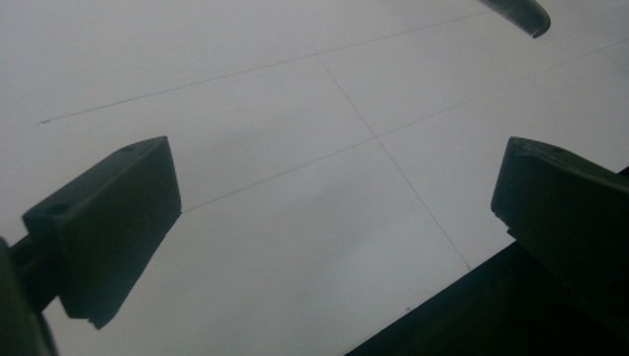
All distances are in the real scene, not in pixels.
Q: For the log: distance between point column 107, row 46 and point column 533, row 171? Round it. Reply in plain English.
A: Straight-line distance, point column 107, row 46 to point column 533, row 171: 28 centimeters.
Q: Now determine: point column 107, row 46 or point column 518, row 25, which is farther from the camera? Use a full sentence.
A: Of the pair point column 107, row 46 and point column 518, row 25, the one farther out is point column 518, row 25.
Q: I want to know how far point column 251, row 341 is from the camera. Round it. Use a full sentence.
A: The estimated depth of point column 251, row 341 from the camera is 16 centimeters.
